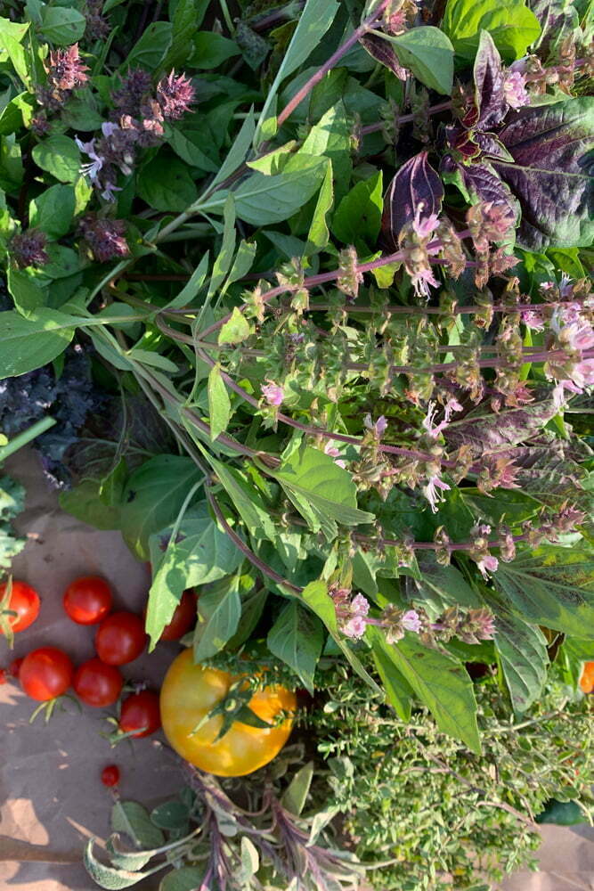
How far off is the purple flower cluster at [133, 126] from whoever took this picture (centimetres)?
41.1
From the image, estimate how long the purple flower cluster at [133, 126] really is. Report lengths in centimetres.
5.6
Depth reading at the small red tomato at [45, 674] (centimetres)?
55.3
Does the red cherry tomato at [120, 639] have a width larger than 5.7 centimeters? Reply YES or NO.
NO
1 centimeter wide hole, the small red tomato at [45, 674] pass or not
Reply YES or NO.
NO
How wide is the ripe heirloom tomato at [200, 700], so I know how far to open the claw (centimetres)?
7.1
